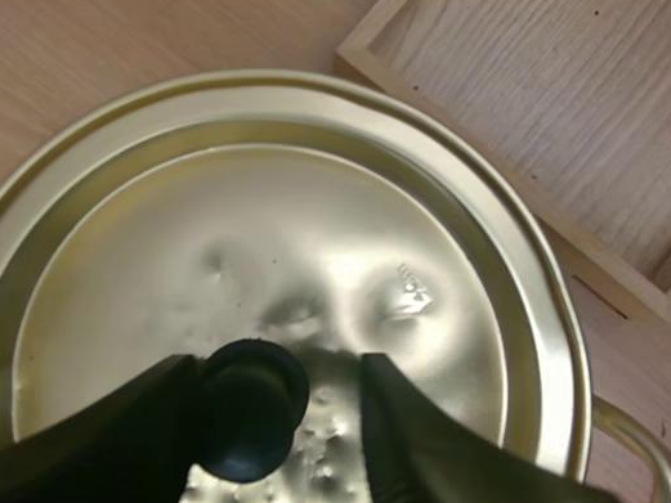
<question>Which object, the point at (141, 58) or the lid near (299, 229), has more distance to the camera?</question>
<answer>My answer is the point at (141, 58).</answer>
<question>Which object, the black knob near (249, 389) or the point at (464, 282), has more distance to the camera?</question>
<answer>My answer is the point at (464, 282).</answer>
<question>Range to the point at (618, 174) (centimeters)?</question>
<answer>Depth: 20.3 cm.</answer>
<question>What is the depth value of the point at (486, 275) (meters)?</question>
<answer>Depth: 0.135 m.</answer>
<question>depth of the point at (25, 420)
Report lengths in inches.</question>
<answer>Around 5.2 in.</answer>
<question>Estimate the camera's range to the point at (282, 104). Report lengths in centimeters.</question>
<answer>Somewhere near 13.2 cm.</answer>
